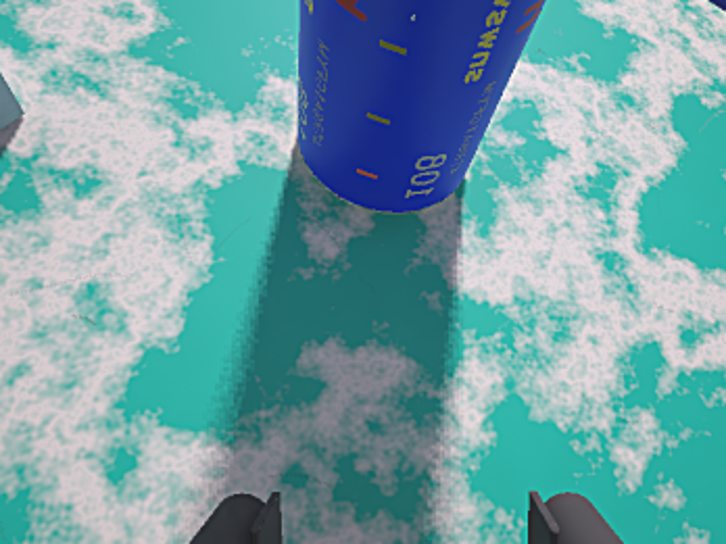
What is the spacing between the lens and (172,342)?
0.14 meters

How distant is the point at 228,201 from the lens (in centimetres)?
16.5

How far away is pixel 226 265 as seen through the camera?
6.13 inches

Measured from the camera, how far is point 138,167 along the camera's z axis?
167 millimetres

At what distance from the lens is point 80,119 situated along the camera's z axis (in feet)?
0.56

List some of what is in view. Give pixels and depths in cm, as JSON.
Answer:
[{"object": "can", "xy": [422, 7], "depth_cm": 10.9}]

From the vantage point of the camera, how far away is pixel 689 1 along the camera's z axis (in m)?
0.24

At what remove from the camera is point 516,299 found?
0.16m
